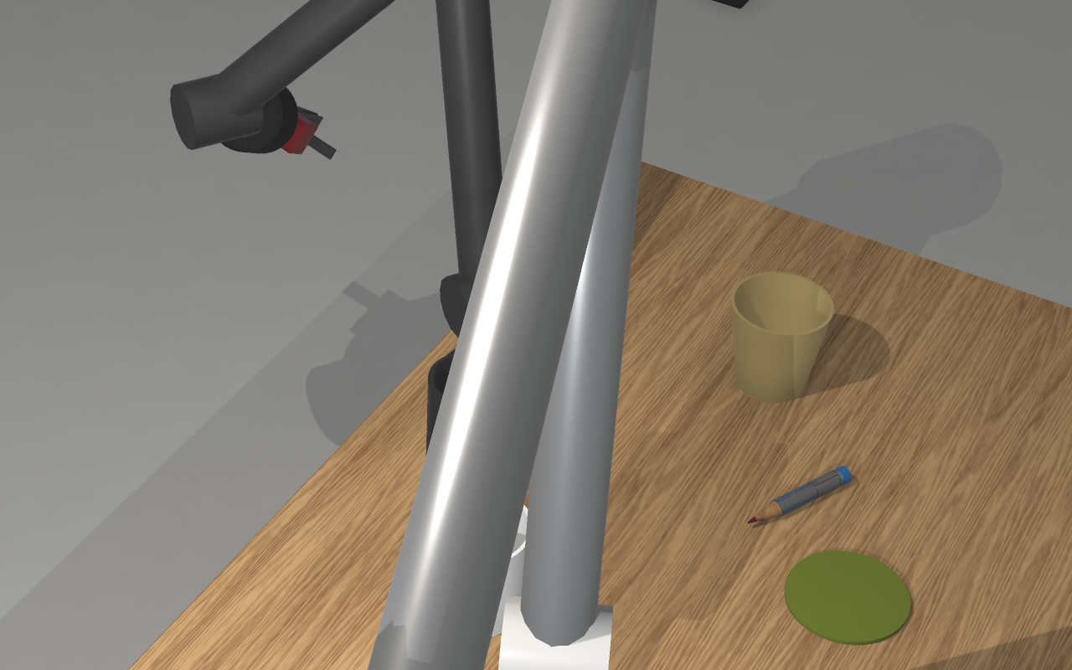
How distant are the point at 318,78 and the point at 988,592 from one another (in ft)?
6.469

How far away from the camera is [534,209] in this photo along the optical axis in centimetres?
105.5

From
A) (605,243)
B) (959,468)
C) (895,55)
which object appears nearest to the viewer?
(605,243)

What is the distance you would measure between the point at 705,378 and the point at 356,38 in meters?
1.784

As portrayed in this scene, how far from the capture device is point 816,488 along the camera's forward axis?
1733 mm

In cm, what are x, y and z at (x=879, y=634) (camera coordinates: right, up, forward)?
(26.6, -23.2, 162.1)

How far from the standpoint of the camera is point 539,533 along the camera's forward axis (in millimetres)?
1355

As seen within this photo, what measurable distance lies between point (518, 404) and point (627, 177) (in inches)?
10.68

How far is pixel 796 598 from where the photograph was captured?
1.647m

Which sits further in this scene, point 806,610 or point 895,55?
point 895,55

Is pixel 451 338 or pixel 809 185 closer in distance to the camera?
pixel 451 338

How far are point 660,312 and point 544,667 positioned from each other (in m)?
0.600

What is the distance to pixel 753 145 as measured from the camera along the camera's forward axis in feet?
10.864

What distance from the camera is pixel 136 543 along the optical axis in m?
2.554

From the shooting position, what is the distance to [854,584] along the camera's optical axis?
1662 millimetres

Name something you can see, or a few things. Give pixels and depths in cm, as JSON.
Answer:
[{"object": "coaster", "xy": [847, 597], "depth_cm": 165.0}, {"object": "cup", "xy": [774, 353], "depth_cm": 179.0}]

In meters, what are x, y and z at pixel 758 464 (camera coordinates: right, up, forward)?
(0.188, -0.110, 1.773)

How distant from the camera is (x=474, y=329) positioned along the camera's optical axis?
102.5cm
